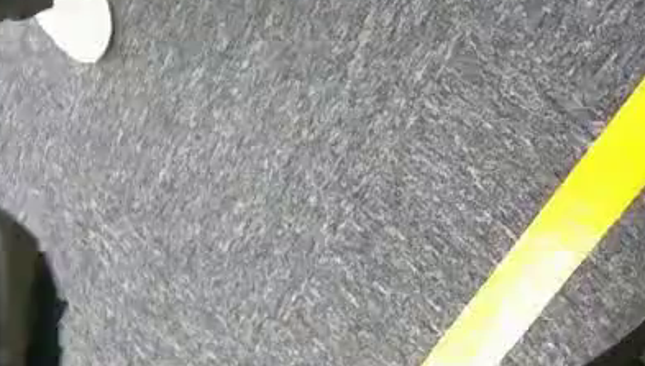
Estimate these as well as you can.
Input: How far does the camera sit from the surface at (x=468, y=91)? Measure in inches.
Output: 26.1 in.
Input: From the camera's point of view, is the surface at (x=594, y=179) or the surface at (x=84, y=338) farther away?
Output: The surface at (x=84, y=338).
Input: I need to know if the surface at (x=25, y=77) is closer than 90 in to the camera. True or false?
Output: True.
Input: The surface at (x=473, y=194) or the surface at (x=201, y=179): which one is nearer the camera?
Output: The surface at (x=473, y=194).
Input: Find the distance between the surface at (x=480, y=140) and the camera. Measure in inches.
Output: 25.8 in.
